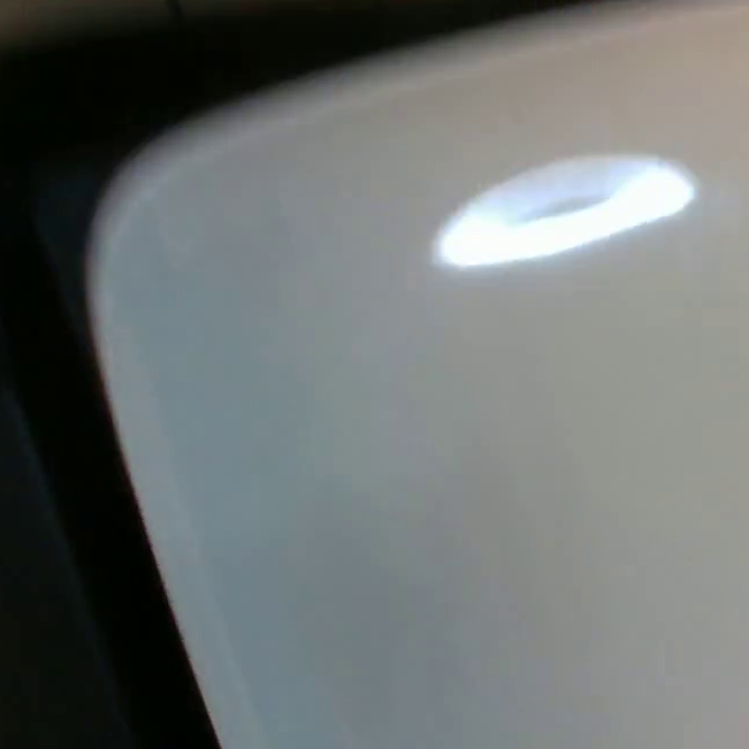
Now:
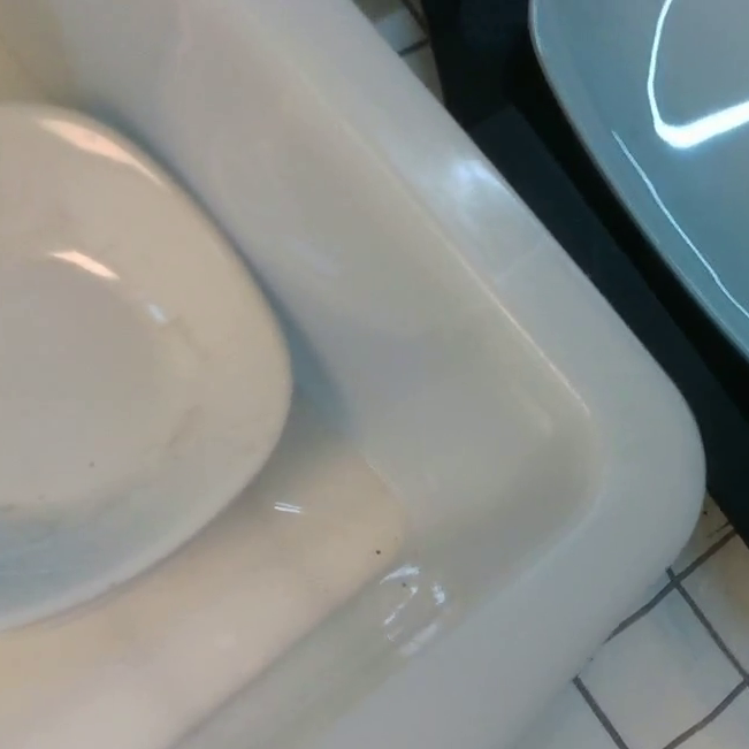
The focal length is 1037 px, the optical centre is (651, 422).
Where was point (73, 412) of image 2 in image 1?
out of view
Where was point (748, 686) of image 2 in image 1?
out of view
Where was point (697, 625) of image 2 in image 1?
out of view
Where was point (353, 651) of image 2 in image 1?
out of view
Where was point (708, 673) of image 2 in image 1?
out of view
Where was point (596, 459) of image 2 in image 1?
out of view
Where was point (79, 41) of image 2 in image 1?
out of view
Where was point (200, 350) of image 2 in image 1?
out of view
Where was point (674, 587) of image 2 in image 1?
out of view
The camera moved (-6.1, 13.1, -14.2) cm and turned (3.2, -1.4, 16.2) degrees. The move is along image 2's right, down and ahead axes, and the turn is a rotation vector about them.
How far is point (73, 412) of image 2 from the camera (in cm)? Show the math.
Match in image 1: out of view, so can't triangulate
Depth by eye ≈ 27.8 cm
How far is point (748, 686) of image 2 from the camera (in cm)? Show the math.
Match in image 1: out of view, so can't triangulate
Depth by eye ≈ 34.2 cm
